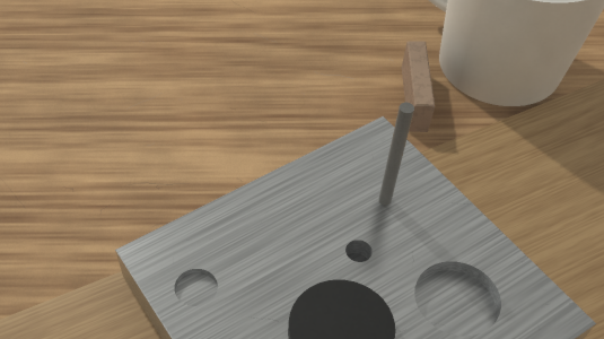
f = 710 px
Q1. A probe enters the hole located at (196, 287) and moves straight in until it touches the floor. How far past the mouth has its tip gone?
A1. 0.4 centimetres

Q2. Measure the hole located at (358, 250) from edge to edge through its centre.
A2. 1.2 centimetres

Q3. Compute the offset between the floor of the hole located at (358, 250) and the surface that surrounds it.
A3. 1.1 centimetres

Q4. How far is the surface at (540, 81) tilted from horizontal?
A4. 85 deg

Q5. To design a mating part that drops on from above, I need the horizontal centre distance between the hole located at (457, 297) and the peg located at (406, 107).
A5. 5.9 centimetres

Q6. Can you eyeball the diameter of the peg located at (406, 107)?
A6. 0.6 centimetres

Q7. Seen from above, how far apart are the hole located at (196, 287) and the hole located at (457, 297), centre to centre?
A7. 11.4 centimetres

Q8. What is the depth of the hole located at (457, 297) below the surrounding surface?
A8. 0.8 centimetres

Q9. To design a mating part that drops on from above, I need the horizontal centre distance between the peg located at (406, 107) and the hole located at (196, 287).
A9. 10.0 centimetres

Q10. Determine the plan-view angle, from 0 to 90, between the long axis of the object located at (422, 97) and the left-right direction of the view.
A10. 90 deg

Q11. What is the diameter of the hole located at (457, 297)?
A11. 3.7 centimetres

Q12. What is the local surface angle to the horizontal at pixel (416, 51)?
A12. 1 deg

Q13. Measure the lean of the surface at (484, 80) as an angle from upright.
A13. 5 deg

